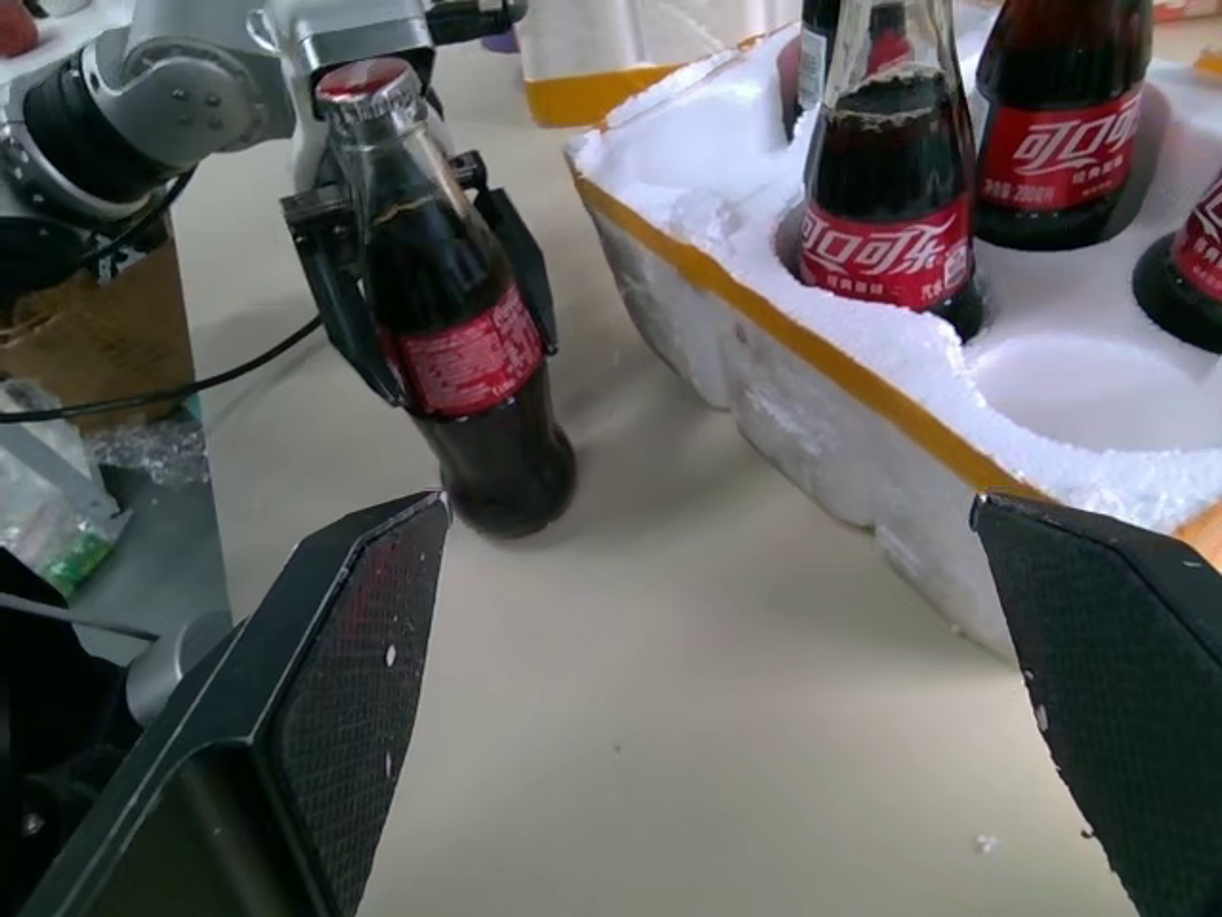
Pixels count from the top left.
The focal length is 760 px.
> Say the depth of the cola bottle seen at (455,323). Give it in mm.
It's about 233 mm away.
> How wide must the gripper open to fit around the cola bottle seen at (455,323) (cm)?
About 4.6 cm across.
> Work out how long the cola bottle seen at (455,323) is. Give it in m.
0.172 m end to end.
